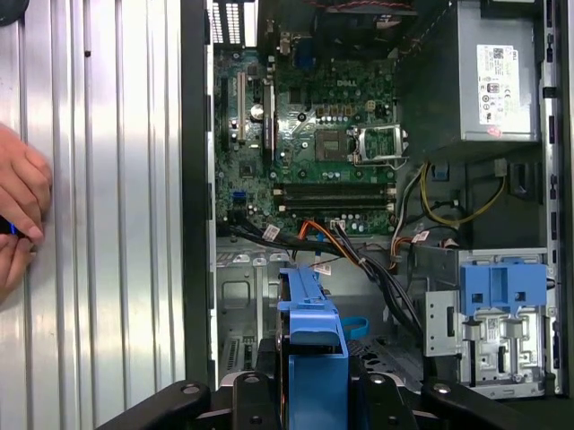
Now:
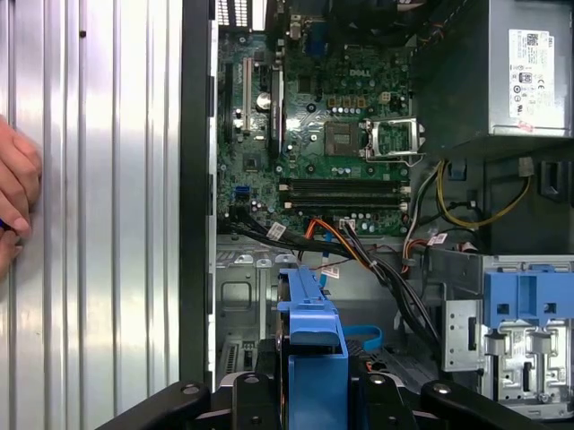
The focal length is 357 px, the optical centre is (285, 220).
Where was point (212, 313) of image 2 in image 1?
[213, 308]
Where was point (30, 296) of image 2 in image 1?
[44, 299]
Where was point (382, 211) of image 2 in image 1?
[370, 212]
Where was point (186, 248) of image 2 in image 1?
[189, 250]
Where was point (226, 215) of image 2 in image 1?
[225, 219]
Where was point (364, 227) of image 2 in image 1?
[354, 227]
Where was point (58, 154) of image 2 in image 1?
[67, 166]
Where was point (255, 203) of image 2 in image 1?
[251, 207]
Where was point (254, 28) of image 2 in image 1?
[246, 44]
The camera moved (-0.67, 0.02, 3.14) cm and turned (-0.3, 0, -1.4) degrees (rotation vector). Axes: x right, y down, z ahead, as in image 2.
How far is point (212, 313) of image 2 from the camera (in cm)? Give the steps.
In image 1: (213, 308)
Lens distortion: small
Without the rotation = (213, 308) rotated by (0.3, 0, 1.4) degrees = (211, 304)
Parallax in y = 304 − 313 = -9 px, too small to triangulate
Depth by eye ≈ 27.7 cm
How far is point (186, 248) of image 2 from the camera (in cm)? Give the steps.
In image 1: (189, 250)
Lens distortion: small
Without the rotation = (189, 250) rotated by (0.3, 0, 1.4) degrees = (188, 246)
Parallax in x = 188 − 186 = 2 px, too small to triangulate
Depth by eye ≈ 26.7 cm
